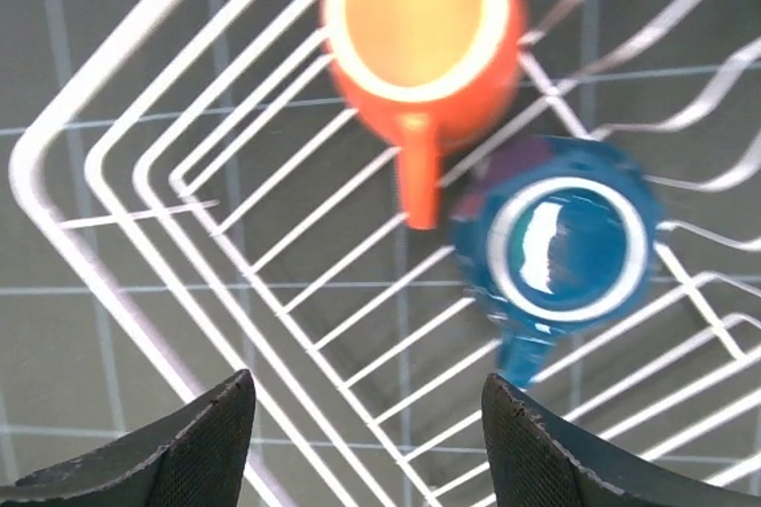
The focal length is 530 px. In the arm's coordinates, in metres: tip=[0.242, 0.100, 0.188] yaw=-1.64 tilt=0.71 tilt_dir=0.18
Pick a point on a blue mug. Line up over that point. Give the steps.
Blue mug: pixel (554, 222)
Going straight down, the gripper lands at: (432, 295)
Gap right in the picture ≈ 0.052 m
Gap up in the picture ≈ 0.045 m
Picture right, in the arm's axes = (cos(yaw), sin(yaw)) = (cos(-1.64), sin(-1.64)) = (-0.069, -0.998)
Picture up, in the arm's axes = (-sin(yaw), cos(yaw)) = (0.998, -0.069)
Move = gap right · picture right + gap up · picture up = 0.052 · (-0.069, -0.998) + 0.045 · (0.998, -0.069) = (0.041, -0.055) m
Goal = tip + move = (0.242, 0.100) + (0.041, -0.055) = (0.283, 0.045) m
Distance to move = √(0.041² + (-0.055)²) = 0.069 m
Already lined up (within 0.02 m)? 0.069 ≥ 0.02, so no
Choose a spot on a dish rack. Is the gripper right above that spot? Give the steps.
Dish rack: pixel (165, 216)
Going straight down, the gripper lands at: (432, 295)
Gap right in the picture ≈ -0.174 m
Gap up in the picture ≈ 0.047 m
Picture right, in the arm's axes = (cos(yaw), sin(yaw)) = (cos(-1.64), sin(-1.64)) = (-0.069, -0.998)
Picture up, in the arm's axes = (-sin(yaw), cos(yaw)) = (0.998, -0.069)
Move = gap right · picture right + gap up · picture up = -0.174 · (-0.069, -0.998) + 0.047 · (0.998, -0.069) = (0.059, 0.170) m
Goal = tip + move = (0.242, 0.100) + (0.059, 0.170) = (0.301, 0.270) m
Distance to move = √(0.059² + 0.170²) = 0.180 m
Lined up (within 0.02 m)? 0.180 ≥ 0.02, so no
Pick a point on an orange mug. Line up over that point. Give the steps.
Orange mug: pixel (425, 68)
Going straight down, the gripper lands at: (432, 295)
Gap right in the picture ≈ 0.009 m
Gap up in the picture ≈ 0.095 m
Picture right, in the arm's axes = (cos(yaw), sin(yaw)) = (cos(-1.64), sin(-1.64)) = (-0.069, -0.998)
Picture up, in the arm's axes = (-sin(yaw), cos(yaw)) = (0.998, -0.069)
Move = gap right · picture right + gap up · picture up = 0.009 · (-0.069, -0.998) + 0.095 · (0.998, -0.069) = (0.094, -0.016) m
Goal = tip + move = (0.242, 0.100) + (0.094, -0.016) = (0.336, 0.084) m
Distance to move = √(0.094² + (-0.016)²) = 0.095 m
Already lined up (within 0.02 m)? 0.095 ≥ 0.02, so no
